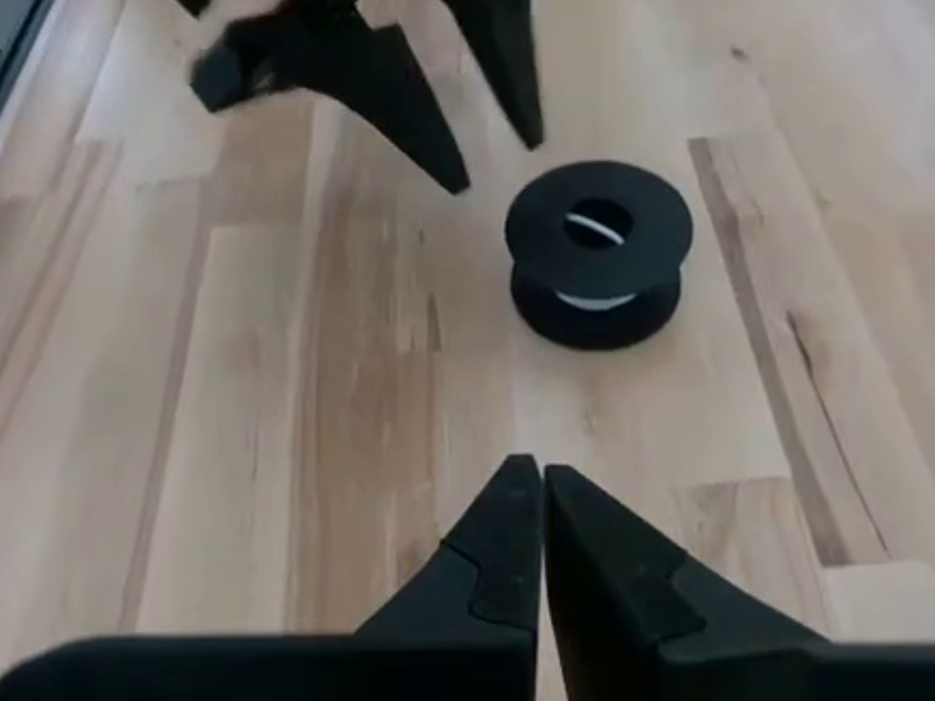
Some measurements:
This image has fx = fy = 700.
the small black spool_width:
6.0 centimeters
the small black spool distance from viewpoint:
25.7 centimeters
